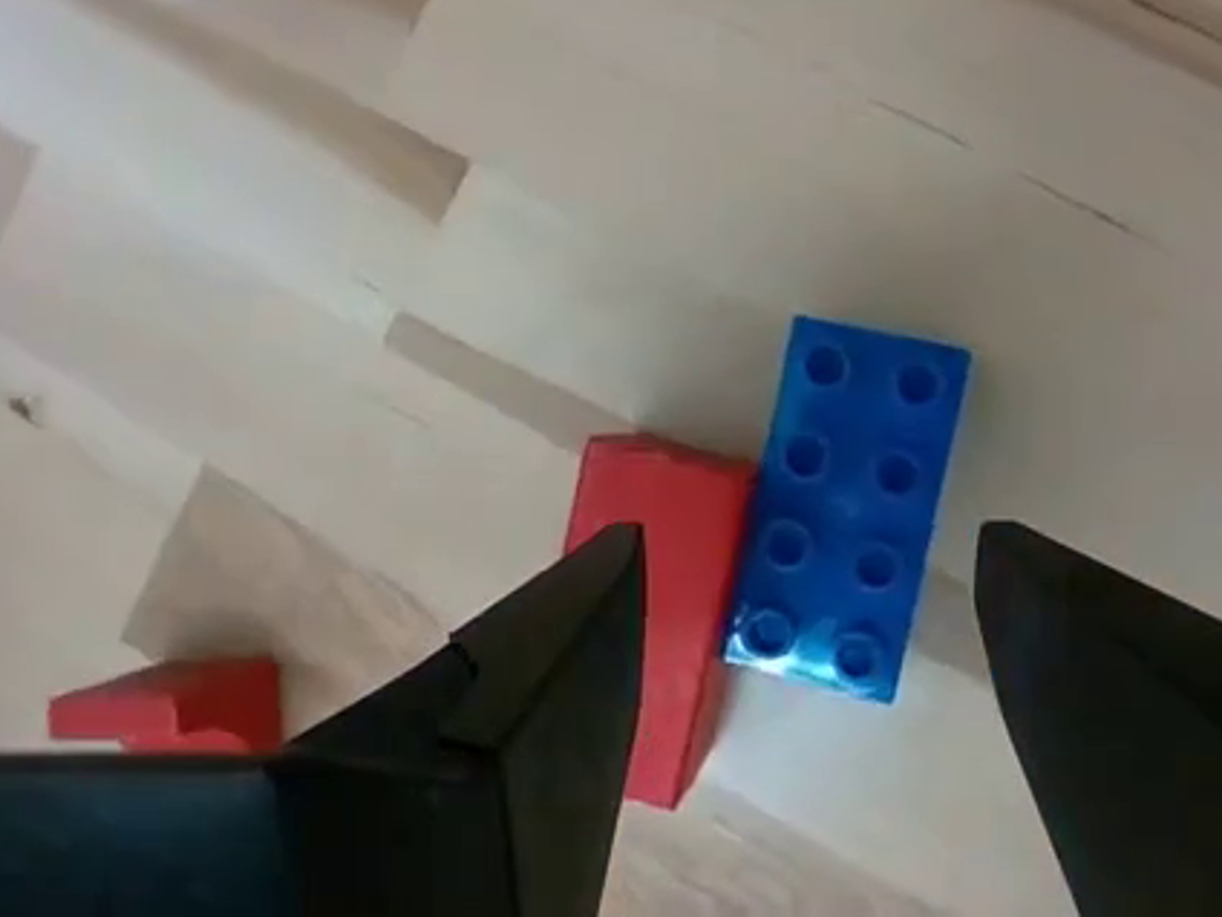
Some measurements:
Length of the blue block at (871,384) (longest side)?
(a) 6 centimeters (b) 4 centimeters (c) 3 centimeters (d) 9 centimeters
a
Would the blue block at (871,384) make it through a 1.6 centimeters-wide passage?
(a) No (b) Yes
a
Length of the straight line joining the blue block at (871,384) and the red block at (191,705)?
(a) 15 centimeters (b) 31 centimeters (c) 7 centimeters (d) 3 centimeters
a
